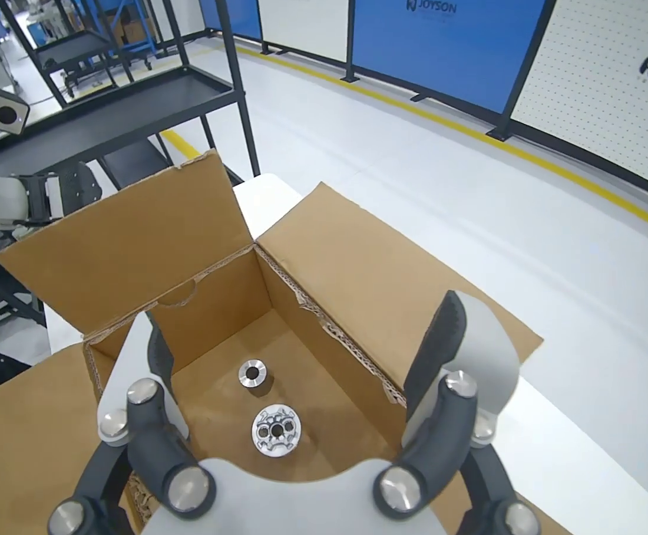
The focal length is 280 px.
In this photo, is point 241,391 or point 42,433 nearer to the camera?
point 42,433

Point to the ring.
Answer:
(252, 374)

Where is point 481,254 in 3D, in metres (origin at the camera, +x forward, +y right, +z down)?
(1.344, 0.726, -0.047)

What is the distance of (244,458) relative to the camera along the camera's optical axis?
1.145ft

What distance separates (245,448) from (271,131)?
2151 millimetres

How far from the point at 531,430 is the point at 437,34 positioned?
2.485m

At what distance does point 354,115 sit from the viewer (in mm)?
2232

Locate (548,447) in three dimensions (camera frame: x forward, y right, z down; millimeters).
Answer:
(351, 288, 231)

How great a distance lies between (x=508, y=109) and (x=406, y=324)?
2273 millimetres

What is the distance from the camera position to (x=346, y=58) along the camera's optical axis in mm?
2613

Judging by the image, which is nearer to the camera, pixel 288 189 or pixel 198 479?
pixel 198 479

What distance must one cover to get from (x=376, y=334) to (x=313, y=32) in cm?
331.1

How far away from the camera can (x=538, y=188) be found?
1.646 metres

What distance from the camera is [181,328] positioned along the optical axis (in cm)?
37.4

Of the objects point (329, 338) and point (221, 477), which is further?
point (329, 338)

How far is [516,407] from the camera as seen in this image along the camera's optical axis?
0.382m

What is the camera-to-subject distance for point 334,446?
1.164 ft

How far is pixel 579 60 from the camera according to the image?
59.15 inches
